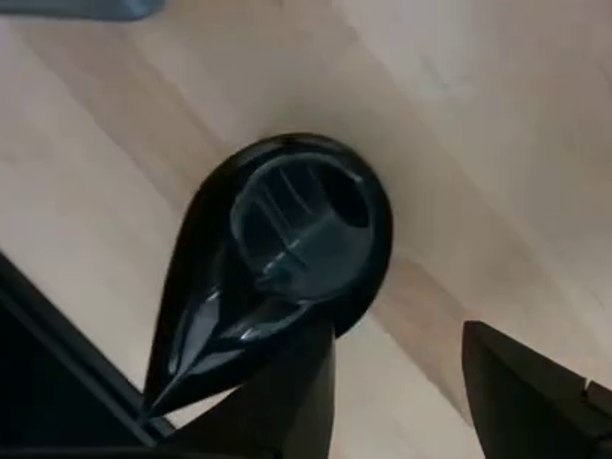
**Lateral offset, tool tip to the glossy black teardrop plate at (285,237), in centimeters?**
left 3.1cm

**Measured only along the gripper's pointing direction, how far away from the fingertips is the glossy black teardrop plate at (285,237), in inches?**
0.8in

